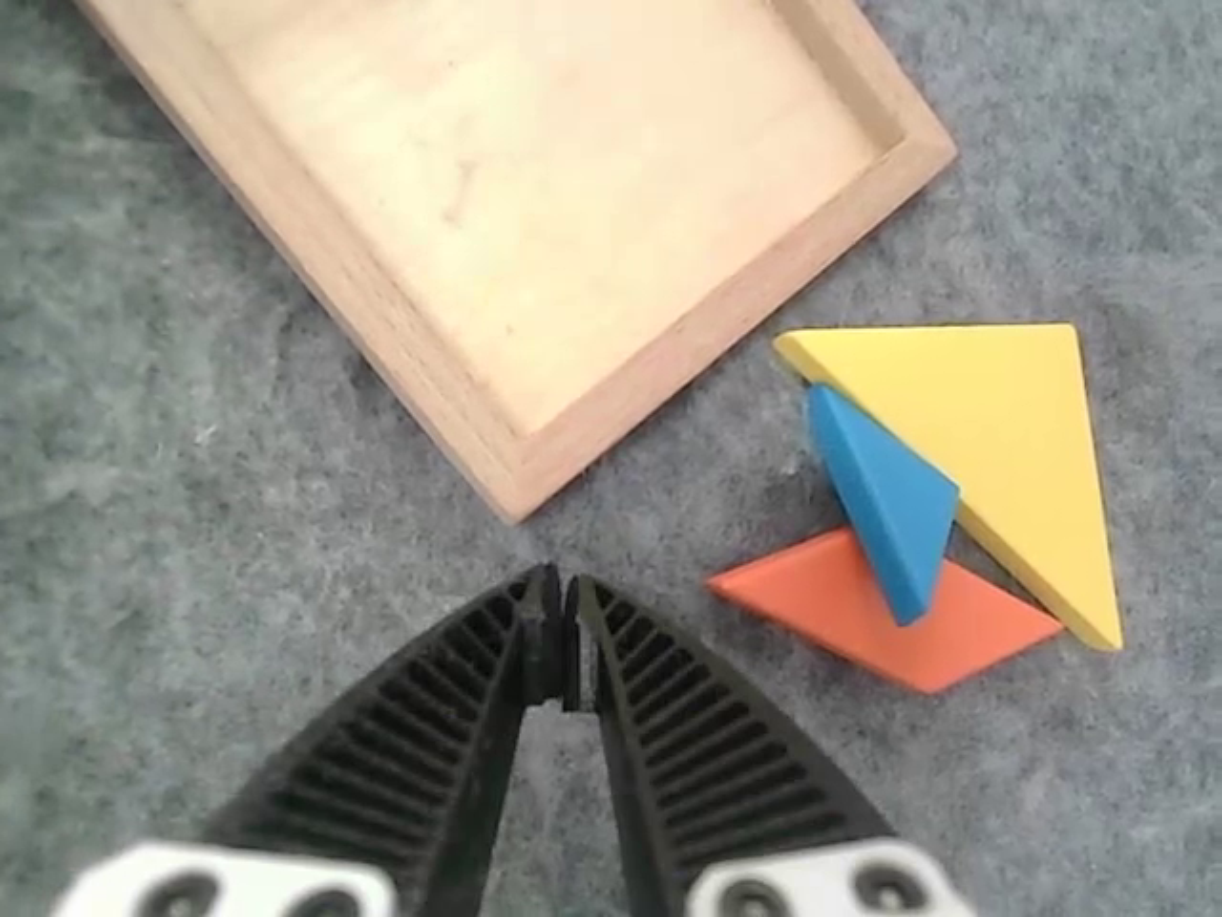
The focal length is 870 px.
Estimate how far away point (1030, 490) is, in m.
0.17
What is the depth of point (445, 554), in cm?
14.9
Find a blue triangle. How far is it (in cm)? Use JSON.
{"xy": [881, 501], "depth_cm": 15.7}
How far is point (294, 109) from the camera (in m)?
0.15
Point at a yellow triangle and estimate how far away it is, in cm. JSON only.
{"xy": [995, 440], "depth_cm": 17.3}
